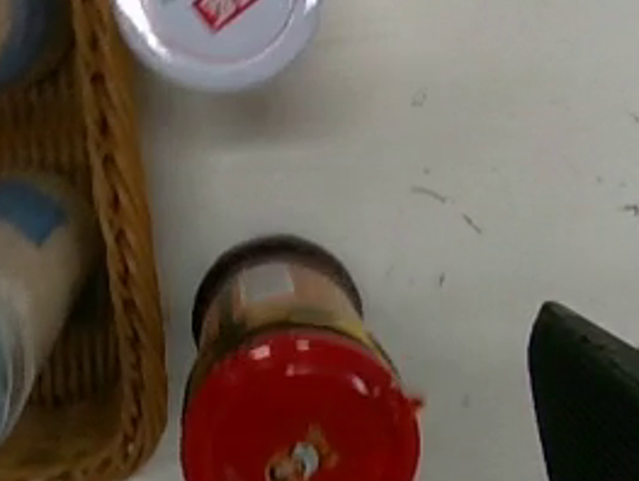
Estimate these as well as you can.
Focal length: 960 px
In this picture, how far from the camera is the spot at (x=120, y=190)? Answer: 0.312 m
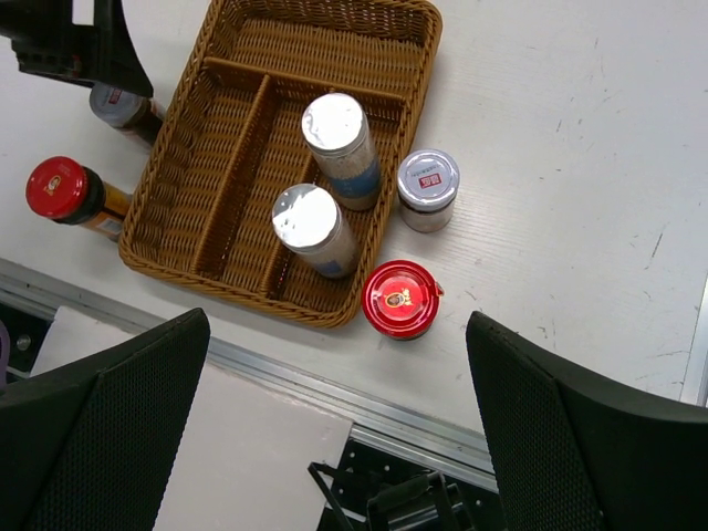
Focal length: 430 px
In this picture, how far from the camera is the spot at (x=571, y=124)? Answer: 0.510 m
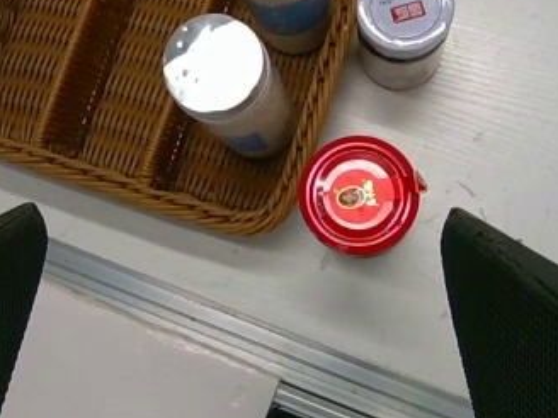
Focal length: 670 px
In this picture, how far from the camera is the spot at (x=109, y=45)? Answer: 0.519 m
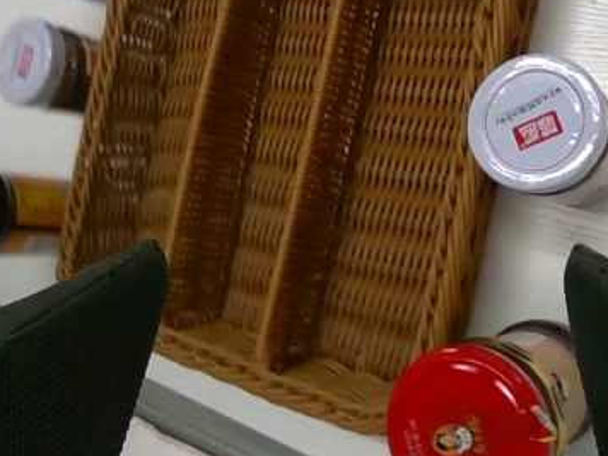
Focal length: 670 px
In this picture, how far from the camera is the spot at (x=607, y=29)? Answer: 0.348 m
